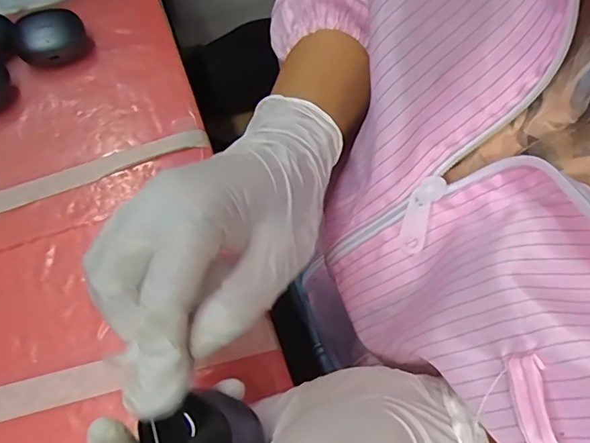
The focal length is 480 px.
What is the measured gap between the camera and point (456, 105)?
0.659 ft

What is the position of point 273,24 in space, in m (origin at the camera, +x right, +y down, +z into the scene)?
(-0.015, -0.137, 0.330)

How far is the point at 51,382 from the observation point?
260mm

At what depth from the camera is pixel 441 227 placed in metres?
0.201

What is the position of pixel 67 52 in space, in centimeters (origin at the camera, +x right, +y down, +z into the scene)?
(-18.5, -13.7, 38.0)

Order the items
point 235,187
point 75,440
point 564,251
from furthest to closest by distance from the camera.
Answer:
point 75,440 > point 235,187 > point 564,251

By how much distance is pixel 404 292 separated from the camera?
207 mm

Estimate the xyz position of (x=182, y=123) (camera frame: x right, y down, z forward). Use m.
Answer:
(-0.086, -0.074, 0.360)

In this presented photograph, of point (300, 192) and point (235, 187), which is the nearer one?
point (235, 187)

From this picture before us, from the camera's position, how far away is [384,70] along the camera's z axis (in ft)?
0.644

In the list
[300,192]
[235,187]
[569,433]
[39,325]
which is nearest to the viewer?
[569,433]

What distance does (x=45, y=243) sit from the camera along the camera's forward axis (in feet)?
0.998

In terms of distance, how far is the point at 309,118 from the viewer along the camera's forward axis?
0.246 metres

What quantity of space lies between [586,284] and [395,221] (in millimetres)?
74

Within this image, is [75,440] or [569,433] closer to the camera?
[569,433]

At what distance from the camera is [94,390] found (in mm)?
257

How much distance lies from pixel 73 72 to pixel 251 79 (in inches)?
11.49

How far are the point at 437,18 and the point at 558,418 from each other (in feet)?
0.493

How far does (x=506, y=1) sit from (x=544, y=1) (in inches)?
0.64

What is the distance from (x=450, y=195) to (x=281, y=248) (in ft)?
0.236

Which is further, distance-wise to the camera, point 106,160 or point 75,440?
point 106,160

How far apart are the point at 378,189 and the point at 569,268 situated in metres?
0.078

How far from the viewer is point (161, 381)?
16.7 centimetres
